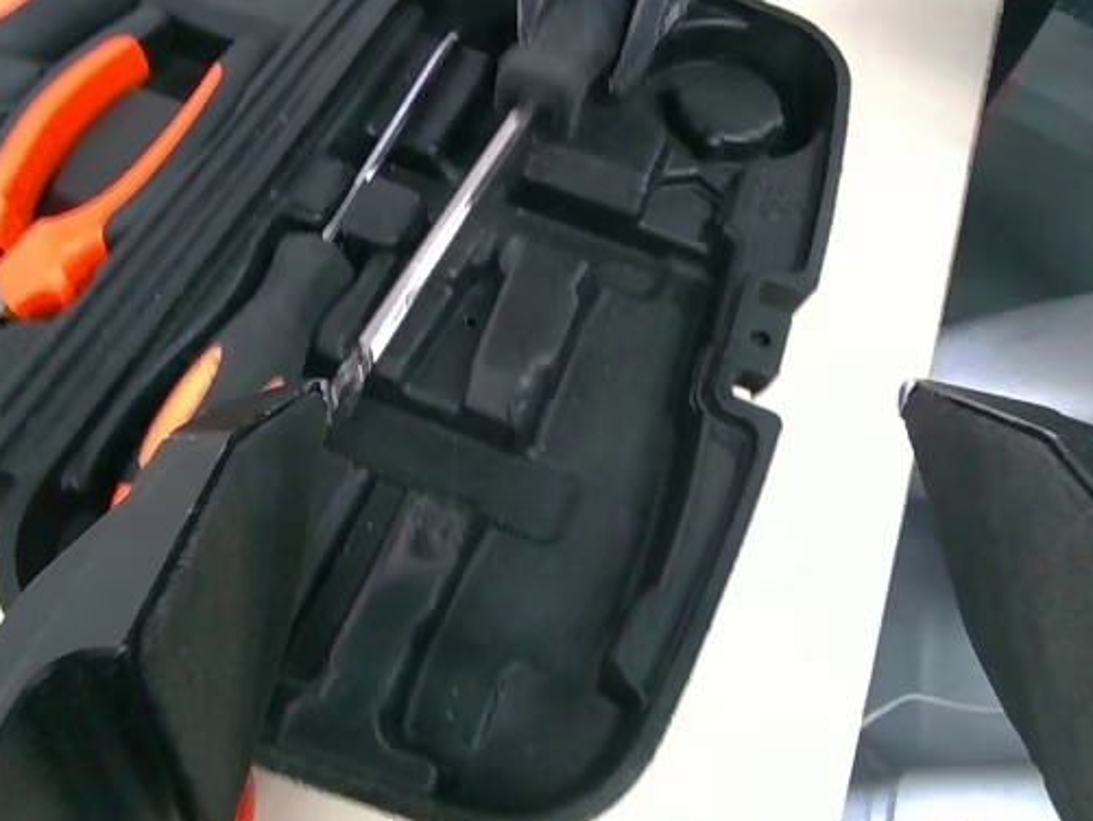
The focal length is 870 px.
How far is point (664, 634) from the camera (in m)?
0.17
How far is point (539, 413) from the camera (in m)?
0.21
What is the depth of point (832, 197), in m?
0.23
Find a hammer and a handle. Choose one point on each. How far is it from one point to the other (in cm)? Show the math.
Hammer: at (33, 5), depth ≈ 23.7 cm
Handle: at (546, 75), depth ≈ 22.4 cm
Gap across the image ≈ 14.6 cm
Depth gap = 23.7 − 22.4 = 1.3 cm
Straight-line distance = √(gap across the image² + depth gap²) = √(14.6² + 1.3²) = 14.7 cm
